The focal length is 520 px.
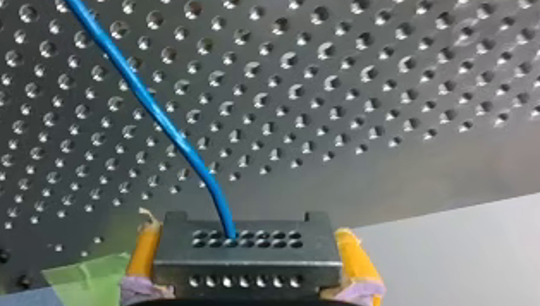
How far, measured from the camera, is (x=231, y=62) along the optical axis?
280 mm

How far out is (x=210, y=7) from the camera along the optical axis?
0.851 feet

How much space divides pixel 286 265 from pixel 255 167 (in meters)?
0.215

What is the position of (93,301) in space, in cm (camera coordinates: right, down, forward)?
(-13.6, 11.5, 39.2)

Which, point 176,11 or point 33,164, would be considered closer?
point 176,11

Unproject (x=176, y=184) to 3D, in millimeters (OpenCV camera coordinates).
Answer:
(-60, 21, 330)

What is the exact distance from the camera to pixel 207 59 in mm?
276

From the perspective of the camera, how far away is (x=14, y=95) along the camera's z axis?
0.284 meters

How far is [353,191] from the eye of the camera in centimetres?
34.0

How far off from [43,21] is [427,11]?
193 millimetres

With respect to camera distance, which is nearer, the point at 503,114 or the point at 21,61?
the point at 21,61

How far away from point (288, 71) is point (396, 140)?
84mm

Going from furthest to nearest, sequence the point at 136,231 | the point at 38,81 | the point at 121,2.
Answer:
the point at 136,231 → the point at 38,81 → the point at 121,2

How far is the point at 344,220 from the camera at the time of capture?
0.357 m

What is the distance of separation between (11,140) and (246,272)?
24.6cm

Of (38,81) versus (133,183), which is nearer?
(38,81)

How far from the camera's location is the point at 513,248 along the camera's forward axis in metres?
0.450

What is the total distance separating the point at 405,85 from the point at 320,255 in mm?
199

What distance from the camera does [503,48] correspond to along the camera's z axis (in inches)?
11.10

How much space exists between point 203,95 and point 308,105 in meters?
0.060

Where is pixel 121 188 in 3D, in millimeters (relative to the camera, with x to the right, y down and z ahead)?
(-97, 23, 331)

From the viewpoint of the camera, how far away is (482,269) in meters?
0.468

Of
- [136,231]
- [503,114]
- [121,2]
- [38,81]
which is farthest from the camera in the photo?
[136,231]
